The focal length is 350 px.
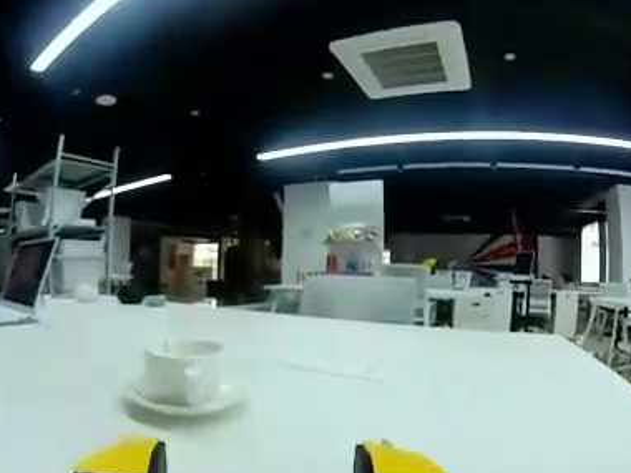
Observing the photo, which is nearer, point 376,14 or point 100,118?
point 376,14

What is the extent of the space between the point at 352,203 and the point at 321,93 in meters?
1.653

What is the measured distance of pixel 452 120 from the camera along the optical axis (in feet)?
11.940

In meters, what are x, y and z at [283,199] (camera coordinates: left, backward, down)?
(0.497, -5.479, -0.575)

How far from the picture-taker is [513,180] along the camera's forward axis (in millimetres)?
4798

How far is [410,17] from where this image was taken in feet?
7.154

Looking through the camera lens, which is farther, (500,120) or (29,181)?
(500,120)

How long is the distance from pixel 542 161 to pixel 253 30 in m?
4.139

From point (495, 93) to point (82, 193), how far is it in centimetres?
408.4

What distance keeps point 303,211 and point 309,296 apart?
3.958m

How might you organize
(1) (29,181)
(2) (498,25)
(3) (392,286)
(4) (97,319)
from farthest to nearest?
(1) (29,181) > (2) (498,25) > (3) (392,286) > (4) (97,319)

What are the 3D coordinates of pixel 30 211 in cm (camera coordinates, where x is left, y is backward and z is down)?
(273.2, -259.7, -34.6)

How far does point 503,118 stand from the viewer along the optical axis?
3366 millimetres

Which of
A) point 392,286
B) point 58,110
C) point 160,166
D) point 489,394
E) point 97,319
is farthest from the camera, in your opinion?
point 160,166

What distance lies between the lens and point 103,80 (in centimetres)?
270.2

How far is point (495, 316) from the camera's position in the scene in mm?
3167

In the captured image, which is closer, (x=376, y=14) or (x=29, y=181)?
(x=376, y=14)

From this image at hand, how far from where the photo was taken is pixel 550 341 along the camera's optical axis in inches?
30.69

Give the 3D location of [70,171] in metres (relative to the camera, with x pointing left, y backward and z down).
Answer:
(2.168, -2.585, -0.667)

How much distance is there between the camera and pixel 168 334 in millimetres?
779

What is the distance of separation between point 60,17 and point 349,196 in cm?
387.1

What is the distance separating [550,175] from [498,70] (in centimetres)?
287.7

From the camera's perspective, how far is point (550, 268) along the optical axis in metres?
4.450
